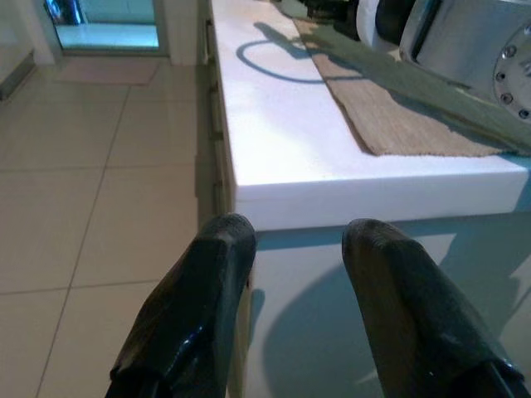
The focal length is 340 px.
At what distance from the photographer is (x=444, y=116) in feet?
0.75

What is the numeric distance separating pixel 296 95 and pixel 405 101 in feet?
0.26

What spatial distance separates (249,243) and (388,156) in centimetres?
12.8

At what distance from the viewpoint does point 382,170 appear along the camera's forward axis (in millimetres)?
185

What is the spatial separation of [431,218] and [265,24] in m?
0.26

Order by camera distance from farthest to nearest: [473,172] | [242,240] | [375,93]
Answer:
[375,93] → [473,172] → [242,240]

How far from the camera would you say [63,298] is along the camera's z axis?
0.90 metres

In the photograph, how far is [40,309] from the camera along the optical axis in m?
0.88

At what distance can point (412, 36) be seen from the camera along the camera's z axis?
22.1 cm

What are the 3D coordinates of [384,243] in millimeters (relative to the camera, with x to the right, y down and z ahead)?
(26, 10, 77)

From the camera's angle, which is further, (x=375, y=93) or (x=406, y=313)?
(x=375, y=93)

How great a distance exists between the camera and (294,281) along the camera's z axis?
10.37 inches

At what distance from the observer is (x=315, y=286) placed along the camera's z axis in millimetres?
272

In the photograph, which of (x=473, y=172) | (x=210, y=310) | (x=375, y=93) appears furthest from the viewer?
(x=375, y=93)

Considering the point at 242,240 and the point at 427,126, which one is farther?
the point at 427,126

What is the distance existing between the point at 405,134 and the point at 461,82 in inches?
1.90

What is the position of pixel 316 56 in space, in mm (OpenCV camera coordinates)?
(40, -127, 298)

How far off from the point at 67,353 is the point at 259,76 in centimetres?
87.3

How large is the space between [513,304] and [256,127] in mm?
367

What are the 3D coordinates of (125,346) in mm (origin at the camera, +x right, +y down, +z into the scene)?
(-26, 26, 61)

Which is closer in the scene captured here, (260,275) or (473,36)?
(473,36)

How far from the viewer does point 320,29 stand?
1.143 ft

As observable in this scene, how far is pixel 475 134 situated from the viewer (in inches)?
8.47
